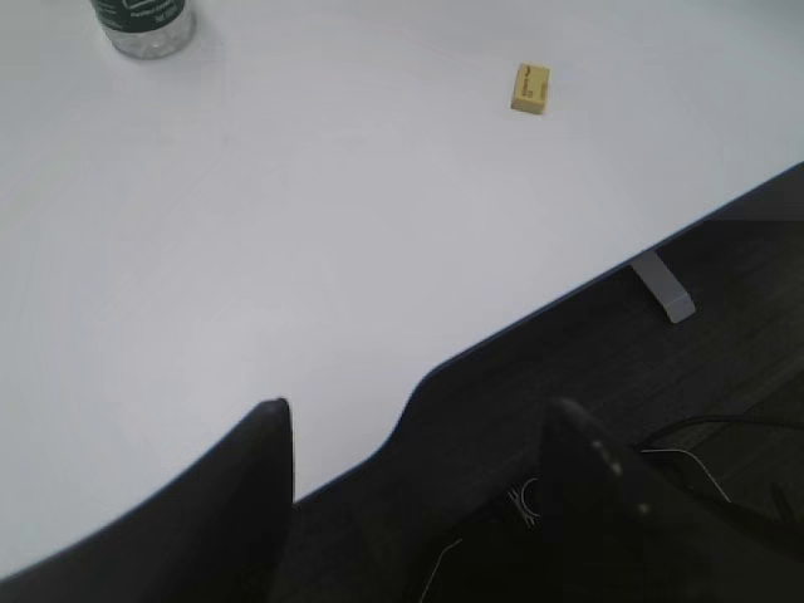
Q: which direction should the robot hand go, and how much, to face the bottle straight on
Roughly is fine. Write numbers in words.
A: Left: seven inches, up: three inches
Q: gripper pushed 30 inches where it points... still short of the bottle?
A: Nope
